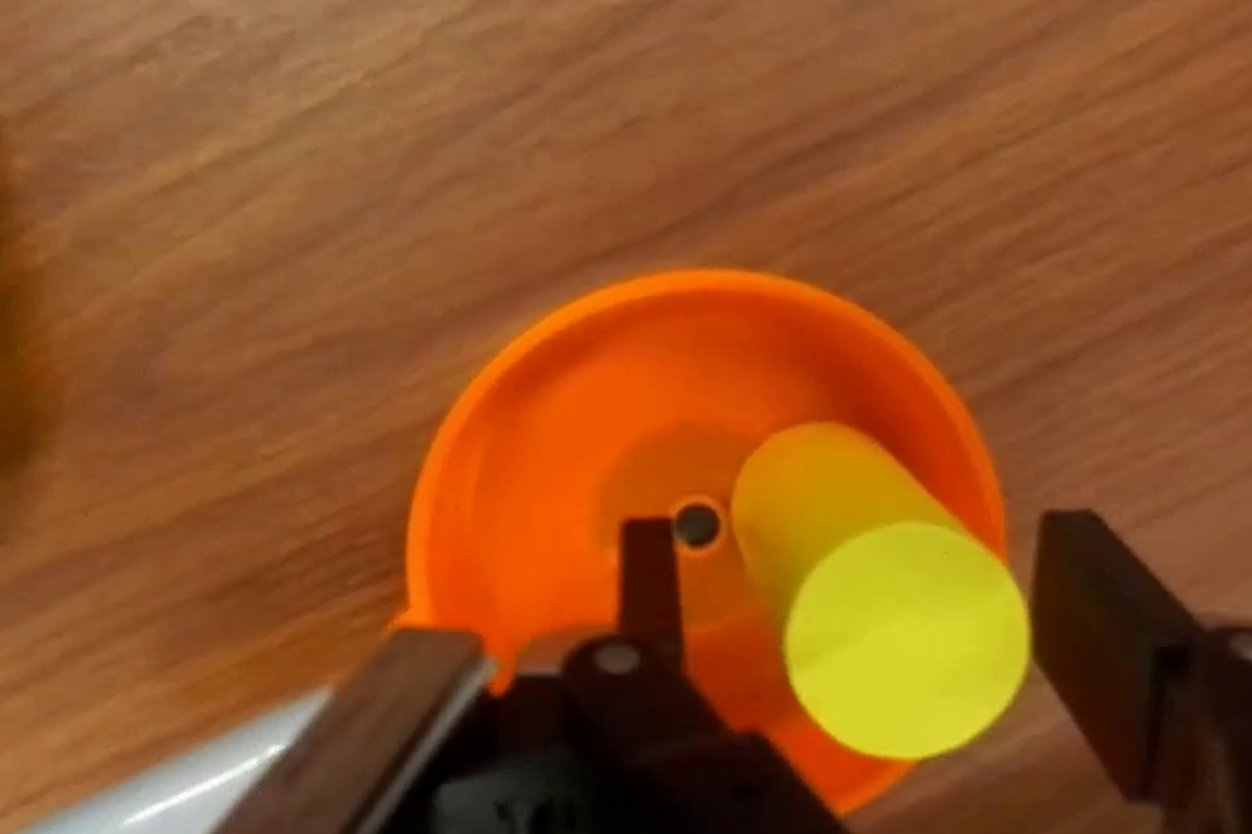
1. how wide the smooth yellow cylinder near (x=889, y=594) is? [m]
It measures about 0.026m.
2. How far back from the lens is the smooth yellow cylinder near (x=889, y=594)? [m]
Somewhere near 0.139m.
